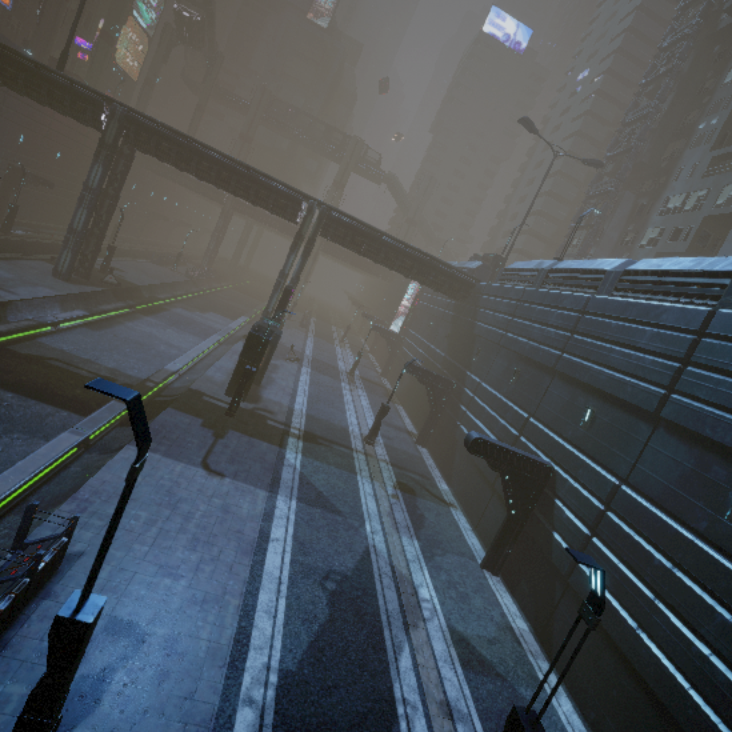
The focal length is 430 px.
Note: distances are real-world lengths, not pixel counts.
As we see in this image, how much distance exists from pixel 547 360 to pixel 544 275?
6509 millimetres

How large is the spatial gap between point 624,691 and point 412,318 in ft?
124

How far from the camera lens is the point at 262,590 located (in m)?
11.4

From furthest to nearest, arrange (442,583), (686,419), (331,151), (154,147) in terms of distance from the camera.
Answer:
(331,151) > (154,147) > (442,583) > (686,419)

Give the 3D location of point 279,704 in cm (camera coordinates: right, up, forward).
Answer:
(-169, -668, 889)

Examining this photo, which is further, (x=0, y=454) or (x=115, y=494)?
(x=0, y=454)

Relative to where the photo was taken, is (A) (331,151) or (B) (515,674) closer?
(B) (515,674)

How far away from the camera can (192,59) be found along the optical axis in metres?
63.7

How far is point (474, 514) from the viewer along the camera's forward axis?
2074cm

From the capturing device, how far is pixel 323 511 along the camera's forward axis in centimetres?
1619

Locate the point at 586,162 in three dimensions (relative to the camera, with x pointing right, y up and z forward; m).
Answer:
(18.87, 17.52, 34.96)

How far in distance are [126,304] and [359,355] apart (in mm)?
18955

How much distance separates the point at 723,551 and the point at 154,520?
14583mm

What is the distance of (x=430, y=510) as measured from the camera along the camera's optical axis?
20.2m

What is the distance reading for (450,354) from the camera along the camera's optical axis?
31.8m

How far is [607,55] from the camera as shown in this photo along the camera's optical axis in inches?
2286

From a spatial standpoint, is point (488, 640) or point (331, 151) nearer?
point (488, 640)

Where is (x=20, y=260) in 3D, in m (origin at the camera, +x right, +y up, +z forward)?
(-23.37, 7.25, 29.55)

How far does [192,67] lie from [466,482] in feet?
245

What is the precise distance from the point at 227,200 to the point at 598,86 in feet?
181

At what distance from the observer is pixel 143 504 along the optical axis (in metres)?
12.5

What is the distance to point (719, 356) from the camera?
1162cm

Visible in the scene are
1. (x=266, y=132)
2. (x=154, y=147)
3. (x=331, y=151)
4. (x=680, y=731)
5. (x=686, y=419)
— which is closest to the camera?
(x=680, y=731)
